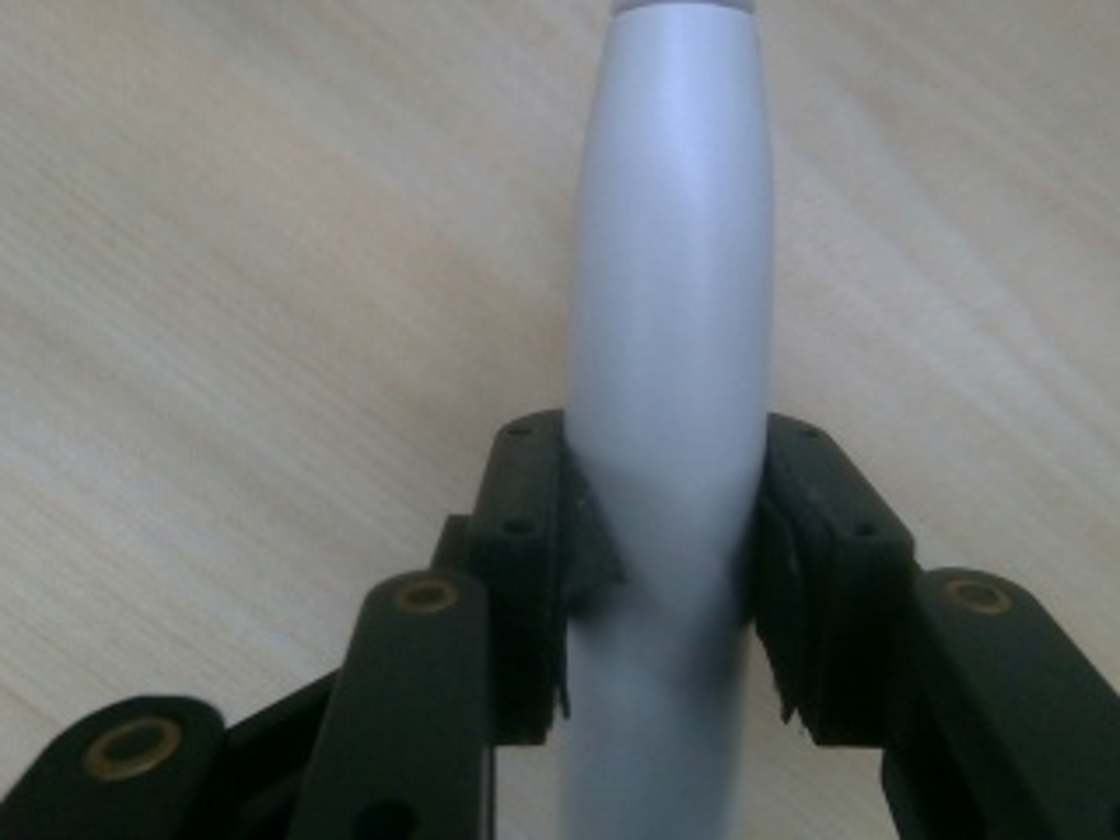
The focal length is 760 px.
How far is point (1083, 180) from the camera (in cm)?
13.7
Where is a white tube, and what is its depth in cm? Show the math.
Pixel: (670, 320)
Edges: (568, 417), (764, 424)
Size in the image = sqrt((764 - 568)^2 + (424 - 417)^2) = 196 px
Actual size: about 2.3 cm
Depth = focal length * actual size / size in the image = 760 * 2.3 / 196 = 8.9 cm
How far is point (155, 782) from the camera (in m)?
0.053
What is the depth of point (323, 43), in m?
0.134
